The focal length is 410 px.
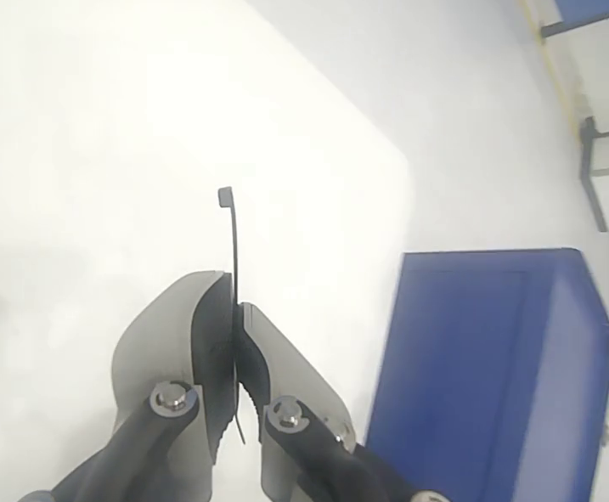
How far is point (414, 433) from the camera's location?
488 mm

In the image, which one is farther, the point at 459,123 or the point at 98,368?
the point at 459,123

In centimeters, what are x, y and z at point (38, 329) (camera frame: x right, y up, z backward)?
(-15.6, -4.4, -21.5)

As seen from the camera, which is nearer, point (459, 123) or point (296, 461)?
point (296, 461)

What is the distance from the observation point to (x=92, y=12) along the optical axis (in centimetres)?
25.0

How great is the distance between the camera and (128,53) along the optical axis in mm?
267

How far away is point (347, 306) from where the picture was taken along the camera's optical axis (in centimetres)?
43.9

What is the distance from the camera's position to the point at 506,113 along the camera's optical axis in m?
2.803

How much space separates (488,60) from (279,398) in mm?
2945

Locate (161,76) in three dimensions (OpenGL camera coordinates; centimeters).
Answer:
(-9.8, 12.0, -28.4)

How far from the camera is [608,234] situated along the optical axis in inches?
188.15

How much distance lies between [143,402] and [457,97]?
8.117ft

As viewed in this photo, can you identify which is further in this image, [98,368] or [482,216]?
[482,216]

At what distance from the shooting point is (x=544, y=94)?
3363mm

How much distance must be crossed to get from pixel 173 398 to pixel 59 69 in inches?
9.28

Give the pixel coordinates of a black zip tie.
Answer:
[227, 199]

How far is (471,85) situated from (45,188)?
2.564 m

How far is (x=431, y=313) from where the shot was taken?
21.05 inches
